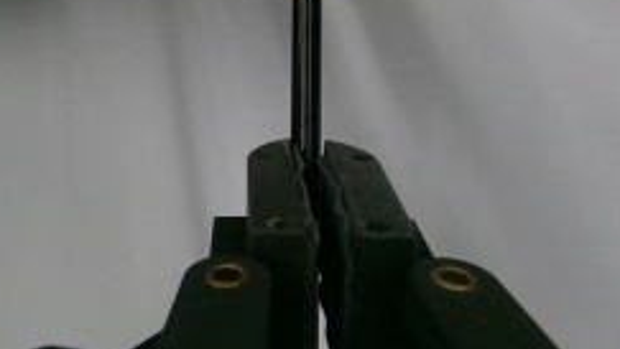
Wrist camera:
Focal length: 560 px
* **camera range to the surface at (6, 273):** 7.7 inches.
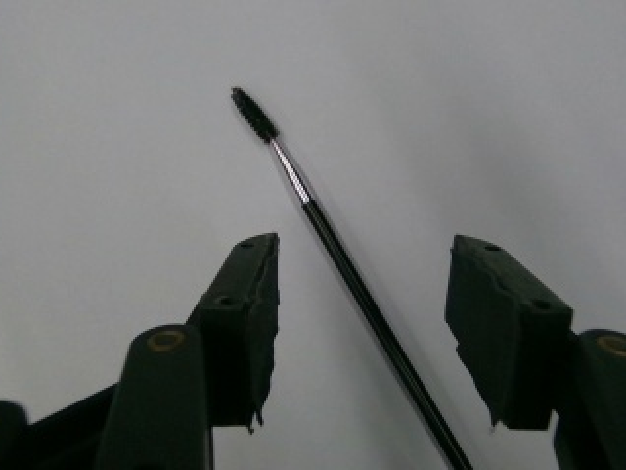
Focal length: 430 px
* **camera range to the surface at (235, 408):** 2.9 inches.
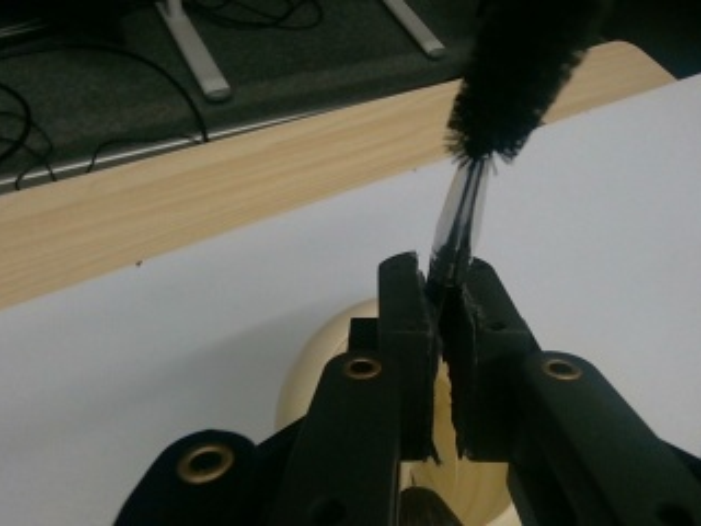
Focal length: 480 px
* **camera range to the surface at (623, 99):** 17.5 inches.
